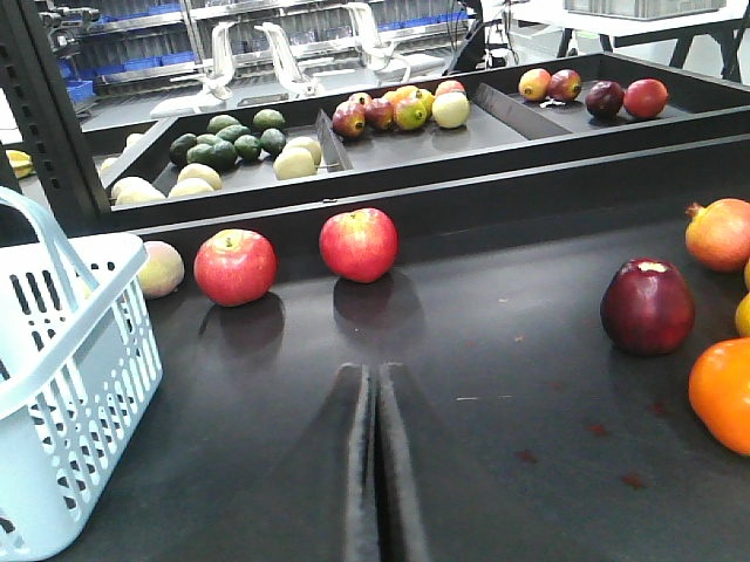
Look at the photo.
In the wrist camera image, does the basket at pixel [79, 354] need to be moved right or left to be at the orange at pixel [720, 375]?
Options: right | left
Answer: right
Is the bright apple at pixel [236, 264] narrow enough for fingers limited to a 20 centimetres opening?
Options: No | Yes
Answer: Yes
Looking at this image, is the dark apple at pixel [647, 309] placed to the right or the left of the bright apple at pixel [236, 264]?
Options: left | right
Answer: right
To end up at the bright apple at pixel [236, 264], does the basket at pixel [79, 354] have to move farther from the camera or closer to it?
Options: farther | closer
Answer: farther
